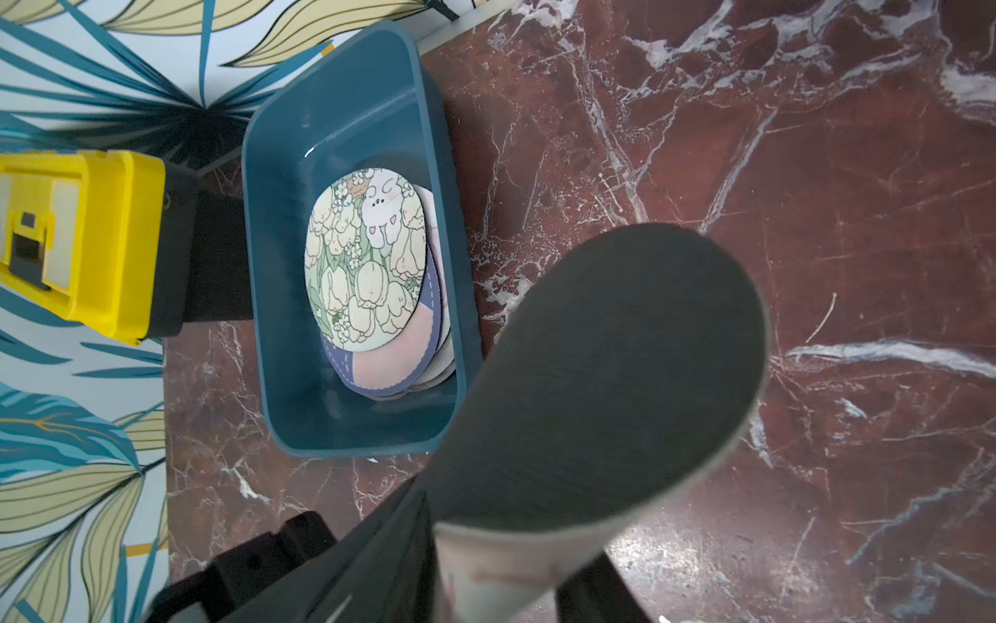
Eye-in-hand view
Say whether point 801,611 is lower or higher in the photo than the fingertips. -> lower
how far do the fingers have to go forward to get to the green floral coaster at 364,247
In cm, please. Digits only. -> 28.0
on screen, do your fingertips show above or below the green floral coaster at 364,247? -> below
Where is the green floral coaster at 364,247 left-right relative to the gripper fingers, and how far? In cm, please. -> 12.9 left
